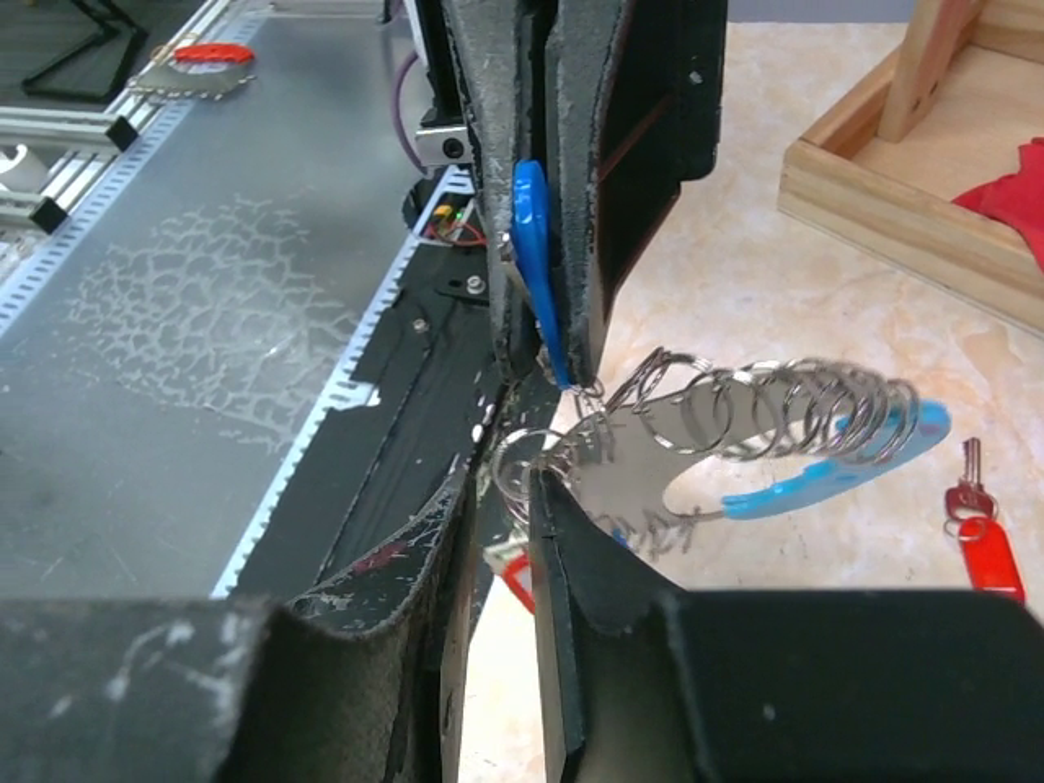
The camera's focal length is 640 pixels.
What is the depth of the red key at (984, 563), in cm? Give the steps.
Actual size ≈ 2.3 cm
Edges: (967, 569), (1012, 555)
Size in pixels = √((1012 - 967)² + (569 - 555)²) = 47 px
Depth = focal length × actual size / size in pixels = 640 × 2.3 / 47 = 31.3 cm
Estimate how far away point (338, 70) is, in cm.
66.6
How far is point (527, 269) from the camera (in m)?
0.097
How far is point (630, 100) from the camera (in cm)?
13.9
